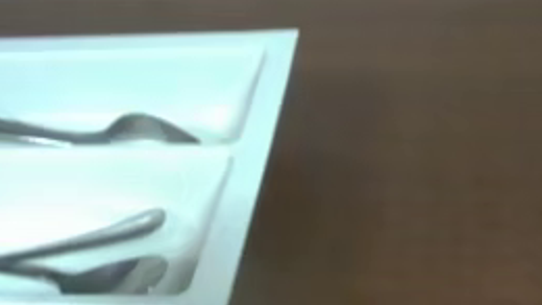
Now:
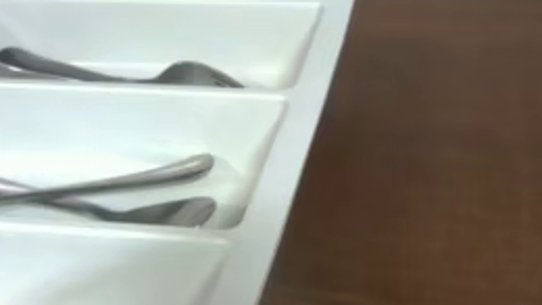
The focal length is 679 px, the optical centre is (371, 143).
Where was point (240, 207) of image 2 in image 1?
[190, 266]
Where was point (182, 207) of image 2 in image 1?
[134, 267]
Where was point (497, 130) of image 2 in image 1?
[441, 164]
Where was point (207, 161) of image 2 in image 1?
[158, 216]
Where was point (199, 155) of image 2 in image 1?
[150, 210]
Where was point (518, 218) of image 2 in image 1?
[462, 254]
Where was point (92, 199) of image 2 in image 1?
[48, 262]
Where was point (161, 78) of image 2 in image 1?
[110, 130]
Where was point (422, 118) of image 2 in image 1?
[368, 155]
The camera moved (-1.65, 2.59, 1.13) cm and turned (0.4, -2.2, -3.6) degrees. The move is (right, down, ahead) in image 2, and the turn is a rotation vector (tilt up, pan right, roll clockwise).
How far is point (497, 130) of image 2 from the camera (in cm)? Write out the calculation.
In image 1: (441, 164)
Lens distortion: small
Without the rotation = (441, 164) rotated by (-0.4, 2.2, 3.6) degrees = (466, 174)
Shift in y = 174 − 130 = 44 px
Pixels from centre = 174 − 143 = 31 px
Depth = (focal length × move down − pixels from centre × move ahead) / shift = (679 × 2.59 − 31 × 1.13) / 44 = (1758.61 − 35.03) / 44 = 1723.58 / 44 = 39.2 cm
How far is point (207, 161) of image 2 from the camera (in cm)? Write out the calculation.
In image 1: (158, 216)
Lens distortion: small
Without the rotation = (158, 216) rotated by (-0.4, 2.2, 3.6) degrees = (182, 207)
Shift in y = 207 − 161 = 46 px
Pixels from centre = 207 − 143 = 64 px
Depth = (focal length × move down − pixels from centre × move ahead) / shift = (679 × 2.59 − 64 × 1.13) / 46 = (1758.61 − 72.32) / 46 = 1686.29 / 46 = 36.7 cm
